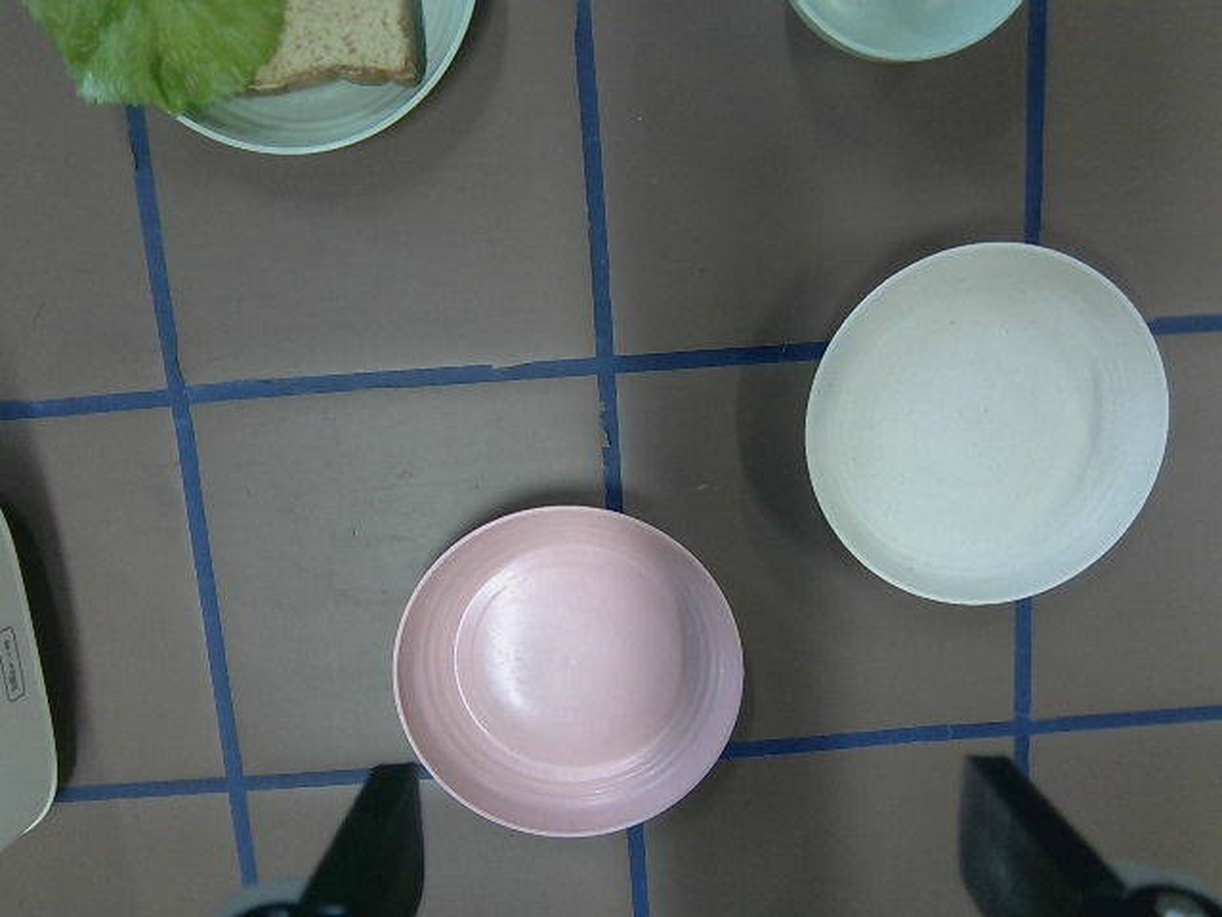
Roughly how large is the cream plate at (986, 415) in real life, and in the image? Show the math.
Physical size ≈ 20.0 cm
Edge pixels: (855, 554), (1119, 291)
Apparent size = √((1119 - 855)² + (554 - 291)²) = 373 px
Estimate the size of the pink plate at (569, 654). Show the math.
Physical size ≈ 20.6 cm
Edge pixels: (394, 671), (741, 671)
Apparent size = 741 - 394 = 347 px
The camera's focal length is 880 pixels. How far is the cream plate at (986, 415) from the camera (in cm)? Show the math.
Distance = focal length × physical size / apparent size = 880 × 20.0 / 373 = 47.2 cm
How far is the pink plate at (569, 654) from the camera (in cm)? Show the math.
Distance = focal length × physical size / apparent size = 880 × 20.6 / 347 = 52.2 cm
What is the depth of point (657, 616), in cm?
52.8
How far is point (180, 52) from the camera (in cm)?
43.2
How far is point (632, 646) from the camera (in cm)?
53.1
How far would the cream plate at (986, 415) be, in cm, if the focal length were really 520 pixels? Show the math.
Distance = focal length × physical size / apparent size = 520 × 20.0 / 373 = 27.9 cm
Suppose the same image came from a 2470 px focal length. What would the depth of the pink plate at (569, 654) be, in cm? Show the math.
Distance = focal length × physical size / apparent size = 2470 × 20.6 / 347 = 146.6 cm
